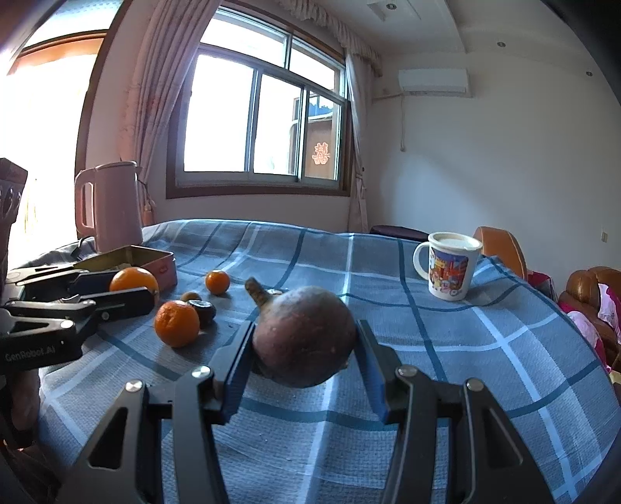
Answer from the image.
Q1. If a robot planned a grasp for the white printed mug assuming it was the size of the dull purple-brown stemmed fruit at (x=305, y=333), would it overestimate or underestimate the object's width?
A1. underestimate

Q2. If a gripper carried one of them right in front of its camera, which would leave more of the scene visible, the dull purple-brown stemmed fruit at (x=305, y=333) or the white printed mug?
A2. the dull purple-brown stemmed fruit

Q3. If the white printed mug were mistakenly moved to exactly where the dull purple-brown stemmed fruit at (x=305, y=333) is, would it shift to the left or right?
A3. left

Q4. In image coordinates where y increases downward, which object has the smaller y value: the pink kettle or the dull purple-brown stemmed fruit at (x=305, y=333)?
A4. the pink kettle

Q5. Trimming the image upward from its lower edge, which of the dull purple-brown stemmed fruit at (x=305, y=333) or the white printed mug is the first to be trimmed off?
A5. the dull purple-brown stemmed fruit

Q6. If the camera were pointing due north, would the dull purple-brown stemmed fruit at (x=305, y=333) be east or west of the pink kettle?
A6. east

